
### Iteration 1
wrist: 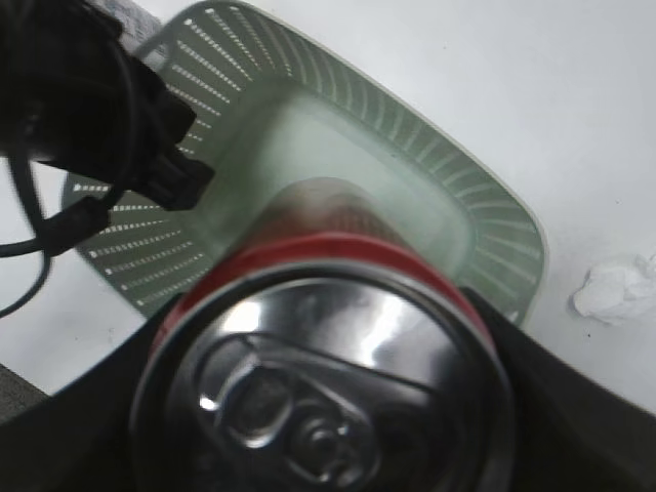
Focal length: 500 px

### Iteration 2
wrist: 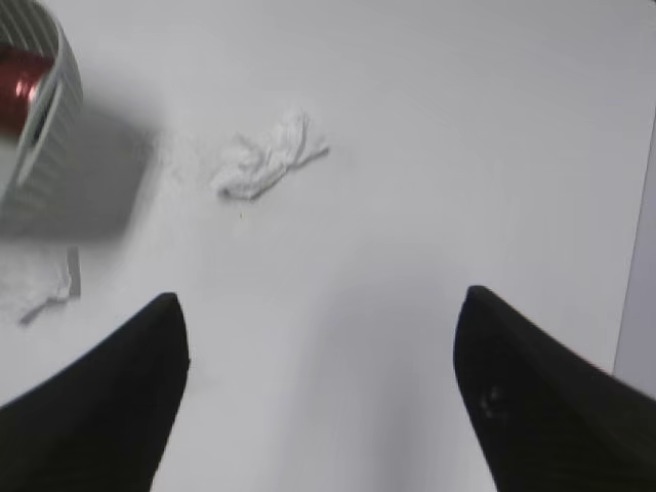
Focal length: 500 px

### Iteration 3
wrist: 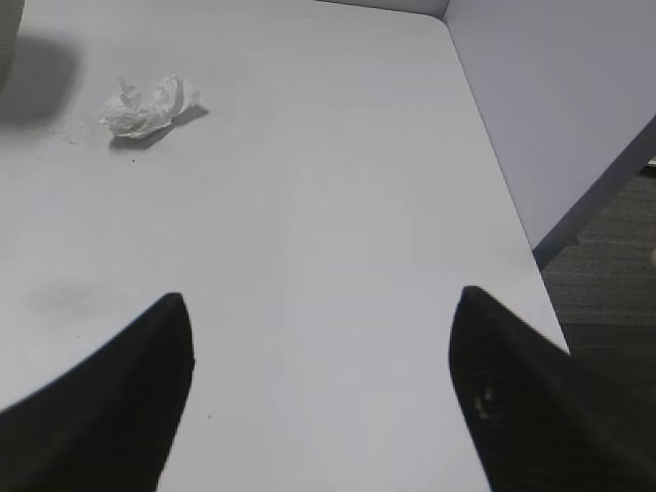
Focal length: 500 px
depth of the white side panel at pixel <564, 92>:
42.0 cm
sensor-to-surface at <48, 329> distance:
34.1 cm
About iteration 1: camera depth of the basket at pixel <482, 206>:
31.9 cm
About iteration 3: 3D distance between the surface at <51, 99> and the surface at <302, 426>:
37.0 cm
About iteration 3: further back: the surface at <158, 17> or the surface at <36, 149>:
the surface at <158, 17>
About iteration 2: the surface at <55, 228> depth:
37.9 cm
